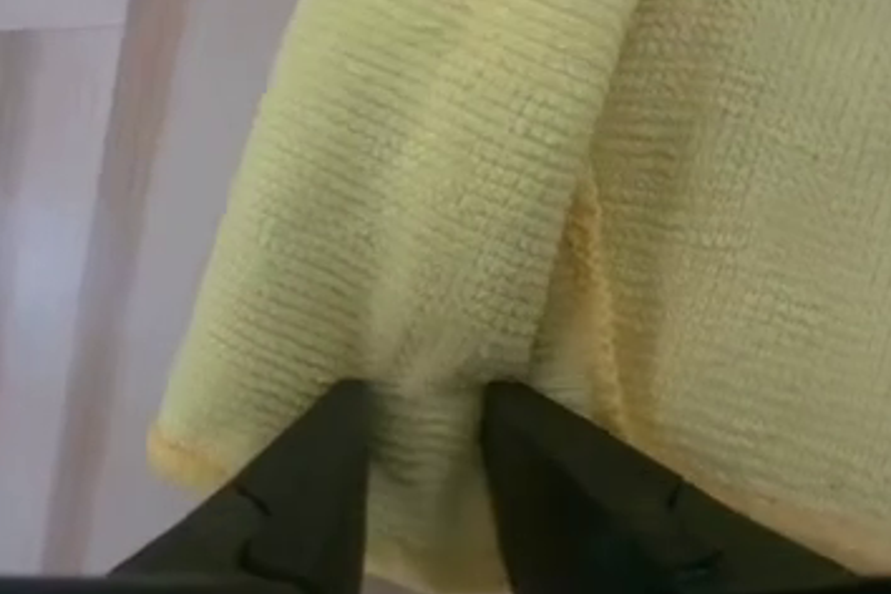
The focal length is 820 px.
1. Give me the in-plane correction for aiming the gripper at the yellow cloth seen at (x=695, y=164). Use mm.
Right: 34 mm, then up: 31 mm.
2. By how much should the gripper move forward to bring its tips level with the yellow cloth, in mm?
7 mm.
